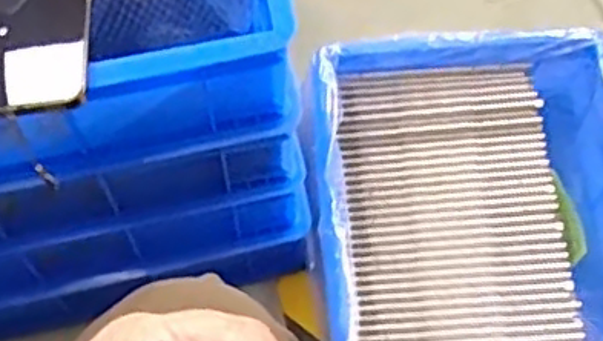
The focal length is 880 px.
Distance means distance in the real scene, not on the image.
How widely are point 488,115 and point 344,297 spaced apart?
261 millimetres

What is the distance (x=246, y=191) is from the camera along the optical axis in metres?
0.735

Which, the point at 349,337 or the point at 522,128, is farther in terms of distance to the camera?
the point at 522,128

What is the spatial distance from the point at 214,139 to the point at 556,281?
1.261ft

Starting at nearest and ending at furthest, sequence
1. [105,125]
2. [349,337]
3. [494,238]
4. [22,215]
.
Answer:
[105,125] → [22,215] → [349,337] → [494,238]

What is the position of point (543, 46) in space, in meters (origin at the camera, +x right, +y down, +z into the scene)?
(0.249, -0.127, 0.917)

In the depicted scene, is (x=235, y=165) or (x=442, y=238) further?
(x=442, y=238)

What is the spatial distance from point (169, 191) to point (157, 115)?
0.356 ft

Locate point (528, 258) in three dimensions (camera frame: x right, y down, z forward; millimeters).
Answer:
(219, 85, 854)

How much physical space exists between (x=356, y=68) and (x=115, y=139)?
0.349m

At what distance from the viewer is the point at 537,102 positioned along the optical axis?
91.0 centimetres

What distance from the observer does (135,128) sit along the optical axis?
2.045 ft

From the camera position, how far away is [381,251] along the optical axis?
866 millimetres

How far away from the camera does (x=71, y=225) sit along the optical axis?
0.721 metres

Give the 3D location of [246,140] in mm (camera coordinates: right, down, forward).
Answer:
(-41, -22, 645)

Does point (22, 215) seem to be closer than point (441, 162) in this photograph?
Yes

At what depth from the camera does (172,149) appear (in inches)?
25.23

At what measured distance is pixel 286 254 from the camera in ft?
2.842

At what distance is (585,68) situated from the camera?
90.7 centimetres

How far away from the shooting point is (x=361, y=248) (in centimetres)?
86.8

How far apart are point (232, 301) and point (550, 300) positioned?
1.421ft

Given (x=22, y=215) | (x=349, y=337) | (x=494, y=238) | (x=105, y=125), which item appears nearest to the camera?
(x=105, y=125)

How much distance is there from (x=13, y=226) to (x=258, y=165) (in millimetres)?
204
